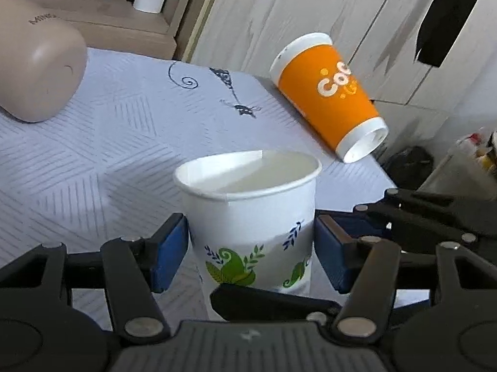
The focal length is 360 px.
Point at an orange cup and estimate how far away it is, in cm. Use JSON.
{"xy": [328, 95], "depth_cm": 36.9}
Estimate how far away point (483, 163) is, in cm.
87.5
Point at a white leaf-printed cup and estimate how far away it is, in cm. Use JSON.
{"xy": [251, 217], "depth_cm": 12.4}
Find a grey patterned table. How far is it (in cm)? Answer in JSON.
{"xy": [0, 178], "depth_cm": 18.5}
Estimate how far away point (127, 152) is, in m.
0.25
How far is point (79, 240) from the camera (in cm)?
18.4
